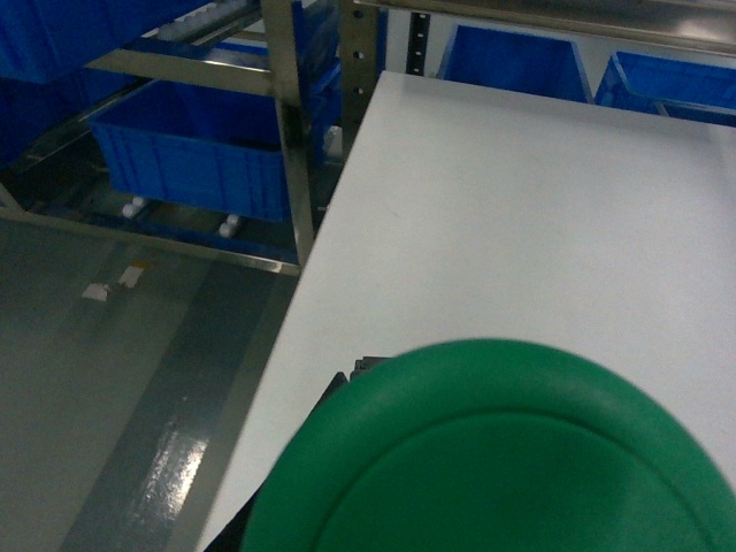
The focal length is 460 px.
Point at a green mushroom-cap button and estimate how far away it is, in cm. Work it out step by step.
Location: (506, 454)
Endpoints: (288, 445), (700, 445)
Apparent size = 700 − 288 = 412 px
Actual size ≈ 6.7 cm
Distance = focal length × actual size ÷ apparent size = 460 × 6.7 ÷ 412 = 7.5 cm
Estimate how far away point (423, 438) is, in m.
0.070
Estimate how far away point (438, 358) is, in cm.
7.7
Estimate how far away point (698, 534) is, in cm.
6.3
